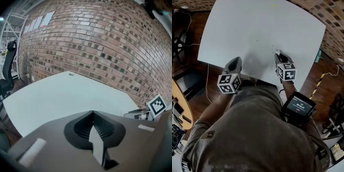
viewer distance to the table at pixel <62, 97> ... 21.5 centimeters
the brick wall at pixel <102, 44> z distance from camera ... 40.8 centimeters
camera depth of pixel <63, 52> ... 51.8 centimeters
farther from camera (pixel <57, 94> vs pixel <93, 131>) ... Pixel <57, 94>
